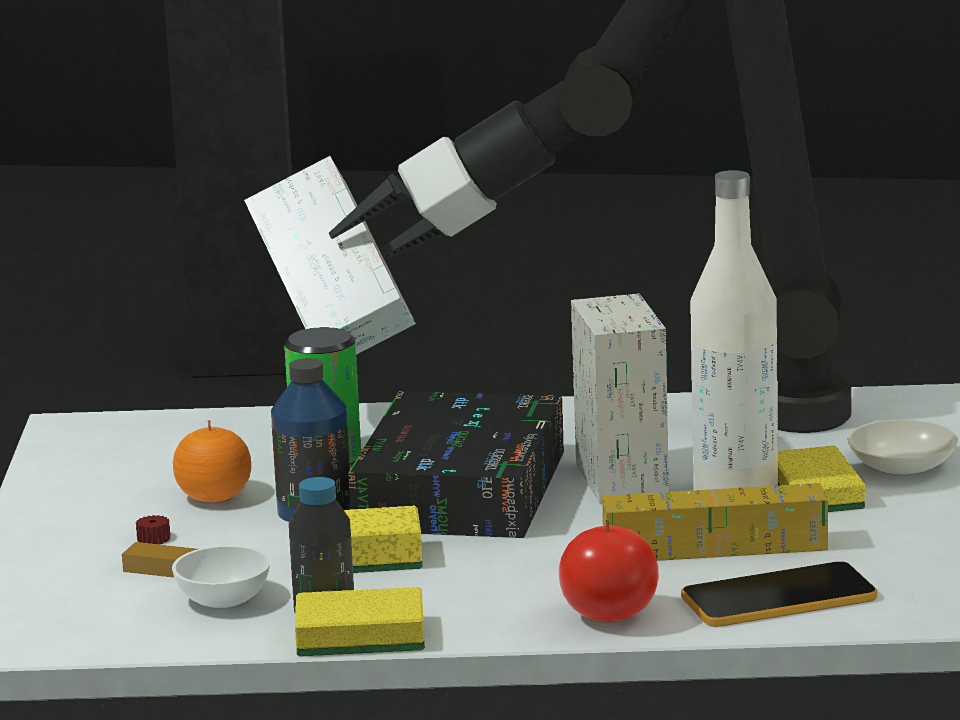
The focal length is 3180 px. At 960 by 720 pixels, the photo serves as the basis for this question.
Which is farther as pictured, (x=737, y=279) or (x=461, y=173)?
(x=461, y=173)

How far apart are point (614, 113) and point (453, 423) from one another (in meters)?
0.330

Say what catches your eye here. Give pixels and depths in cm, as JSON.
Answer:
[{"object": "box", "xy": [327, 265], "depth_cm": 302.1}, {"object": "bowl", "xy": [902, 445], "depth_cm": 295.5}]

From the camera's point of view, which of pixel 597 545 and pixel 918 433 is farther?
pixel 918 433

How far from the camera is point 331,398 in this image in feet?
9.285

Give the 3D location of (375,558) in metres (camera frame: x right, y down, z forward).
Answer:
(-0.090, 0.171, 2.735)

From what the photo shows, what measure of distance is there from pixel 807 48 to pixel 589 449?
3231 millimetres

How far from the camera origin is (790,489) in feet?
9.035

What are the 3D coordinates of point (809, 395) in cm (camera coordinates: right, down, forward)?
(31.2, 3.4, 300.9)

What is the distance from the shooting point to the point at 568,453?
2.987 meters

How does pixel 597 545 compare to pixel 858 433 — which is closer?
pixel 597 545

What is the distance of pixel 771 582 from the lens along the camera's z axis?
2666 millimetres

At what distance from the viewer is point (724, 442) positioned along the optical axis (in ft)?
9.245

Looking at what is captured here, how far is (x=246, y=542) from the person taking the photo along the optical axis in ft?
9.229

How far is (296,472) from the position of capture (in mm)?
2831

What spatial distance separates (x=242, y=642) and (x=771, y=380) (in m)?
0.540

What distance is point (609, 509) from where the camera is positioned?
2.727m

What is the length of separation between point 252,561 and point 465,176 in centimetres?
47.6
